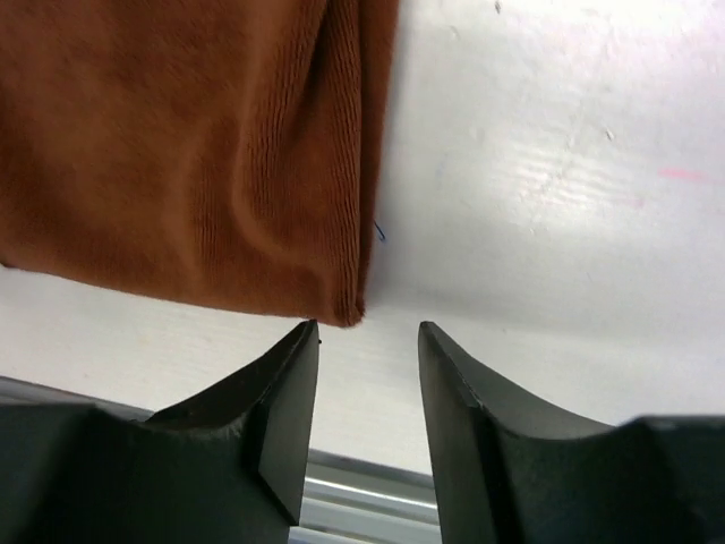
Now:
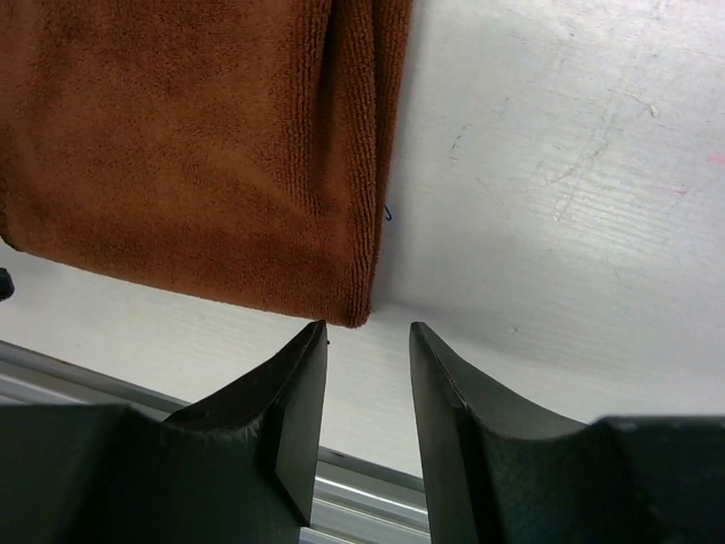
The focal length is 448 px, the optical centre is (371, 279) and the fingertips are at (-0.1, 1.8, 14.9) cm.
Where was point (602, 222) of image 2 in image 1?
[573, 232]
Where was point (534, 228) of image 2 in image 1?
[514, 239]
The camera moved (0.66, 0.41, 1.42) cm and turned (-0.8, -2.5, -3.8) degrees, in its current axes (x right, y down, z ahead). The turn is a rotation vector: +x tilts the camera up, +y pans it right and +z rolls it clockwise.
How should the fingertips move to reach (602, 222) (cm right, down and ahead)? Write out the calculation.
In image 1: (573, 232)
Lens distortion: small
Corrected for the turn = (573, 232) rotated by (0.8, 2.5, 3.8) degrees = (600, 239)
Disparity in y = 239 - 222 = 17 px
Pixels from centre = 239 - 279 = -40 px
Depth = (focal length * move down - pixels from centre * move ahead) / disparity = (448 * 0.41 - (-40) * 1.42) / 17 = (183.68 - (-56.8)) / 17 = 240.48 / 17 = 14.1 cm
Right of the camera = (x - centre x) * depth / focal length = (602 - 371) * 14.1 / 448 = 7.3 cm
Down from the camera = (y - centre y) * depth / focal length = (222 - 279) * 14.1 / 448 = -1.8 cm
From the fingertips = (right, down, depth) - fingertips = (7.3, -1.8, 14.1) - (-0.1, 1.8, 14.9) = (7.4, -3.6, -0.8) cm
Is that point where the fingertips would close? no
